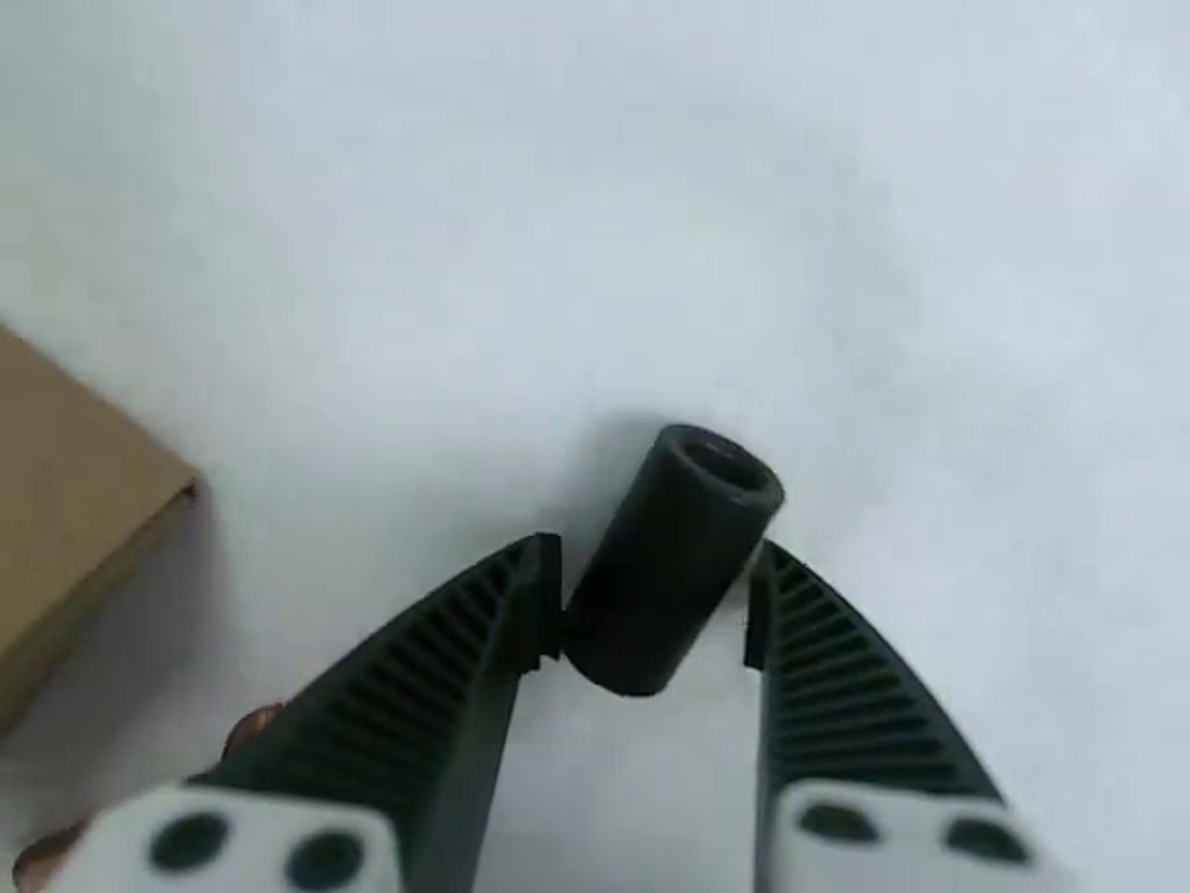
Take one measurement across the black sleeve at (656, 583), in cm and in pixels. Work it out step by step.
Actual size ≈ 4.1 cm
Endpoints: (601, 685), (734, 444)
Size in the image = √((734 - 601)² + (685 - 444)²) = 275 px
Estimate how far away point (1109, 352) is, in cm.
11.0
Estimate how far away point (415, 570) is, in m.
0.126
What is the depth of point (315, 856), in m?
0.071
